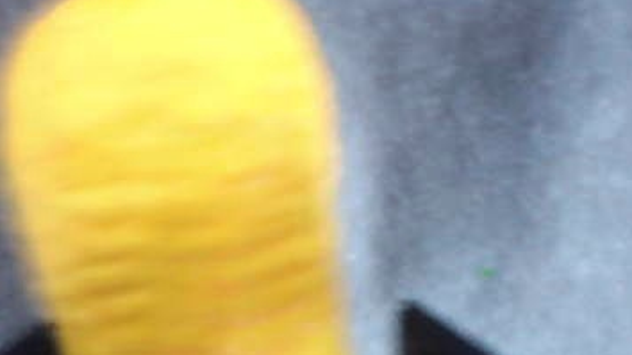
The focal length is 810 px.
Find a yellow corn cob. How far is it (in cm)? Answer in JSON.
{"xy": [165, 148], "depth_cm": 10.0}
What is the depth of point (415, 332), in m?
0.120
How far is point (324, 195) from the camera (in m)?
0.115
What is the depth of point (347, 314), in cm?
14.4
